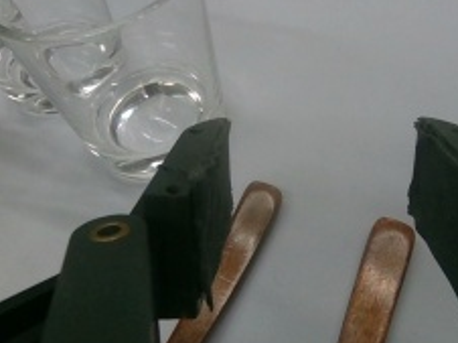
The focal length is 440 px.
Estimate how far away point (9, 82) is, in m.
0.21
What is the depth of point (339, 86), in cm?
22.2
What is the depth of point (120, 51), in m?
0.14
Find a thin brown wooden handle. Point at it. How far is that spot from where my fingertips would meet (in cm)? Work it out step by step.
Where the fingertips would meet: at (318, 148), depth: about 11.2 cm
Thin brown wooden handle: at (386, 254), depth: about 16.1 cm
Ahead = object depth - fingertip depth = 16.1 - 11.2 = 4.9 cm
Right of the fingertips: about 2.8 cm
Down from the fingertips: about 4.2 cm
Straight-line distance = sqrt(ahead^2 + right^2 + down^2) = sqrt(4.9^2 + 2.8^2 + 4.2^2) = 7.0 cm
